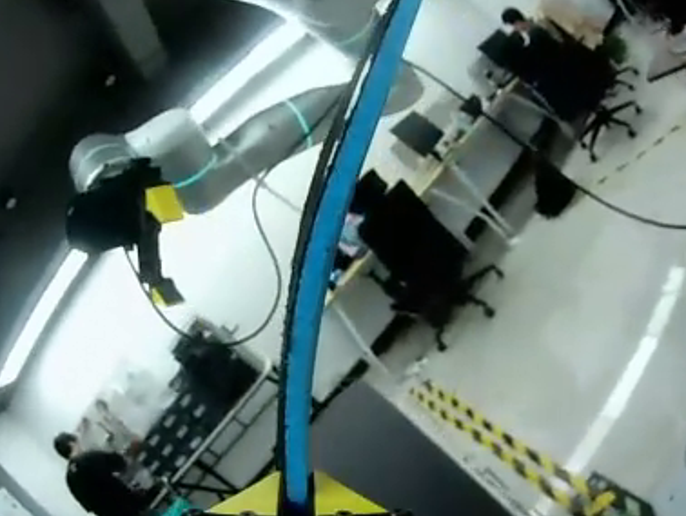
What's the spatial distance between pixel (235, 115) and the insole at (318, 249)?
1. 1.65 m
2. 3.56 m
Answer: 2
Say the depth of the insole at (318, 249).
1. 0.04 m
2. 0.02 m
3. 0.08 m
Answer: 3
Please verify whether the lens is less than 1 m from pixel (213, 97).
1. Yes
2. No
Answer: 2
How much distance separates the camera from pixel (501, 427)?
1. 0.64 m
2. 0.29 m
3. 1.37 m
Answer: 3
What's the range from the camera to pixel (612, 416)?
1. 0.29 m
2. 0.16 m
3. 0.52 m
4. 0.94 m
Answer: 4
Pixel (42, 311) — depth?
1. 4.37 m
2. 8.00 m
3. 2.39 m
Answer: 3
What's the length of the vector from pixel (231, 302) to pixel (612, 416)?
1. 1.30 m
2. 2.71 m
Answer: 2
